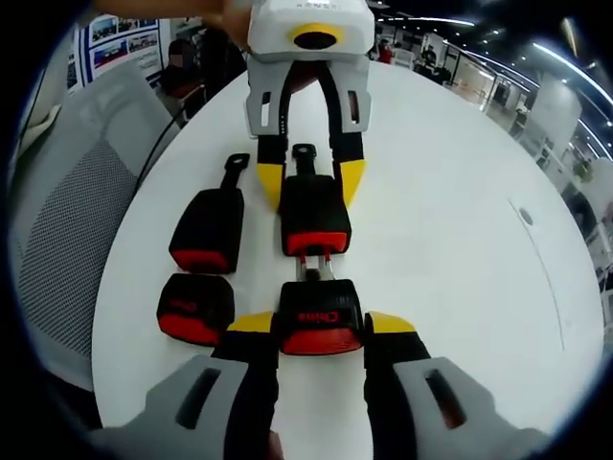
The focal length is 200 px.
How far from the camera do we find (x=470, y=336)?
0.402 ft

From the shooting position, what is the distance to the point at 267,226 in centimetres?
18.1

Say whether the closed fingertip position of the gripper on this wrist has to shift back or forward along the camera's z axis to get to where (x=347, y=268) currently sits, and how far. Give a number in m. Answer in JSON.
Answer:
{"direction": "forward", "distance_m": 0.035}

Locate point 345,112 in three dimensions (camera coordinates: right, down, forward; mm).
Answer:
(25, -91, 137)

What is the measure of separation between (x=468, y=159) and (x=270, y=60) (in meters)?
0.375

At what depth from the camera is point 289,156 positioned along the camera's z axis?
0.243 m

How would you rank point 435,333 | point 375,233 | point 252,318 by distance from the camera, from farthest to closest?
point 375,233 > point 435,333 > point 252,318

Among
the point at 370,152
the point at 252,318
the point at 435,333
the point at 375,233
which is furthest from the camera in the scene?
the point at 370,152

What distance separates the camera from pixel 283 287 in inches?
5.09

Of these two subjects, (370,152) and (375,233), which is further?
(370,152)

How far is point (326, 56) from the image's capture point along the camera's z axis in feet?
0.335

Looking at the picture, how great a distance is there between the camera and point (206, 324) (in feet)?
0.324

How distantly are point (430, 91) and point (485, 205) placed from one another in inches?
23.18

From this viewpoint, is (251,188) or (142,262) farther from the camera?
(251,188)

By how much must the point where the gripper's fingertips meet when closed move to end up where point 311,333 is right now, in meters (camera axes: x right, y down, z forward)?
(-0.005, -0.003, -0.020)

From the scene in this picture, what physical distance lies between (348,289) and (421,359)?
0.068 m

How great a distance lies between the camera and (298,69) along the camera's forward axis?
124 mm

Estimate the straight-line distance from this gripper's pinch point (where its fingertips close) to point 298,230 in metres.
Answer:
0.066

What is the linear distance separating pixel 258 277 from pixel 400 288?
0.115m

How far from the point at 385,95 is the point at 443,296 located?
48.9 centimetres

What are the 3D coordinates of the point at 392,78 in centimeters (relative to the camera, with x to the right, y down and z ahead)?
(28.9, -55.5, 55.0)

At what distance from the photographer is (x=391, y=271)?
0.531ft

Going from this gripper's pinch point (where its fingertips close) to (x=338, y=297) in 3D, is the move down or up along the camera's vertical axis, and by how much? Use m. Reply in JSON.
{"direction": "up", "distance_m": 0.020}

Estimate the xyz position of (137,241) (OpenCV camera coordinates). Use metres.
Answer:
(-0.186, 0.012, 0.157)

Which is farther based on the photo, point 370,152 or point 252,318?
point 370,152

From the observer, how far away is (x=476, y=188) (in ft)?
0.810

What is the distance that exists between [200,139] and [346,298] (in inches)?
12.76
